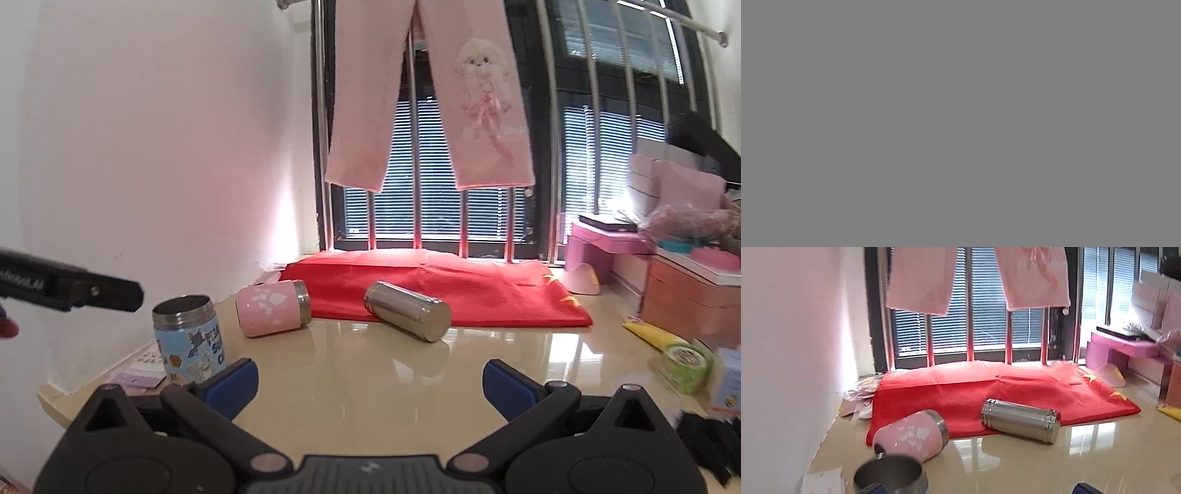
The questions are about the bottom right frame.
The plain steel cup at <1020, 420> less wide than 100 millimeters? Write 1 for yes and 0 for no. 1
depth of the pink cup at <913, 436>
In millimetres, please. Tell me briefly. Close to 457 millimeters.
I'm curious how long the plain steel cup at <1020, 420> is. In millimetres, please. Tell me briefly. Approximately 157 millimeters.
